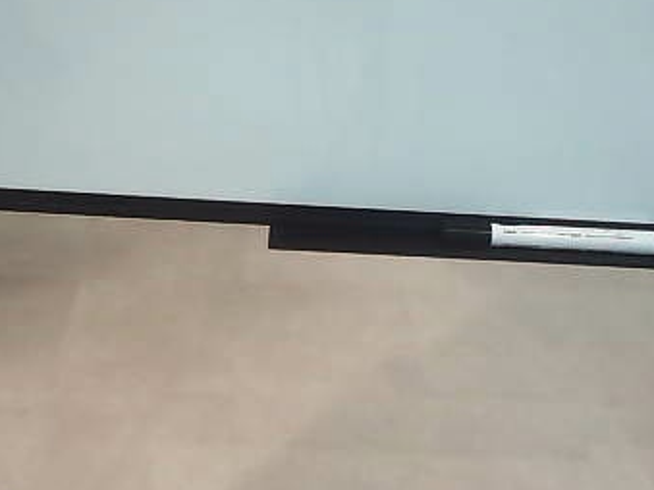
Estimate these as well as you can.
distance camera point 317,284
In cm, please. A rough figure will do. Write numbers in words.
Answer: one hundred seventy centimetres
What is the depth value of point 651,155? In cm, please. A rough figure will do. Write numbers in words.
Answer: fifty-five centimetres
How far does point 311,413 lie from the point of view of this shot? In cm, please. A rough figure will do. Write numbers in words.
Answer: one hundred forty centimetres
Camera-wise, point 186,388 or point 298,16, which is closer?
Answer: point 298,16
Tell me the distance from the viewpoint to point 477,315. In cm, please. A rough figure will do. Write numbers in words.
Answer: one hundred sixty-five centimetres
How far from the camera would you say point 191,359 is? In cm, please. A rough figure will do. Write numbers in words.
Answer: one hundred forty-nine centimetres
